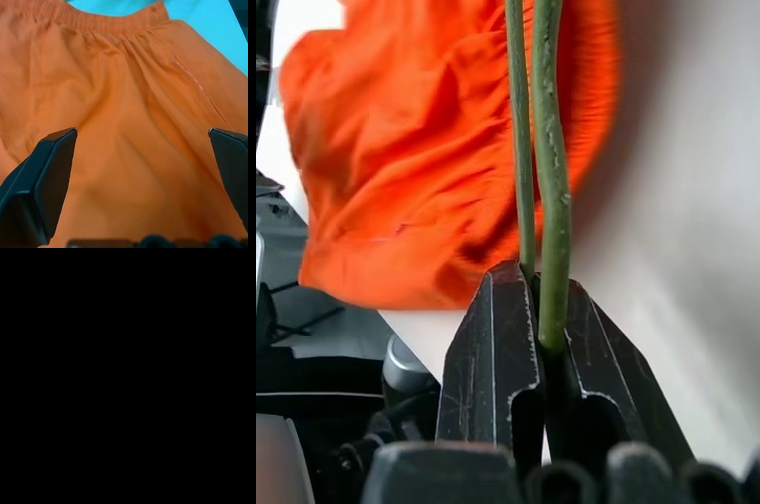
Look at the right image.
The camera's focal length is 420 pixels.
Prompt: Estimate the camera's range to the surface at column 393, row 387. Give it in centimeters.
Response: Close to 48.5 centimeters.

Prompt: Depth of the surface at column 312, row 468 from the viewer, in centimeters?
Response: That's 33.4 centimeters.

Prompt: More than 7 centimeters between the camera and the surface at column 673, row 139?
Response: Yep.

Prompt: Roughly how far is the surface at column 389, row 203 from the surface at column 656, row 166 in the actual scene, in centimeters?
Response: I'd say 16.9 centimeters.

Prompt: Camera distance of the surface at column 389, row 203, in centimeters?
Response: It's 25.2 centimeters away.

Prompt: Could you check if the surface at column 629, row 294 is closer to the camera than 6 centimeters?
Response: Nope.

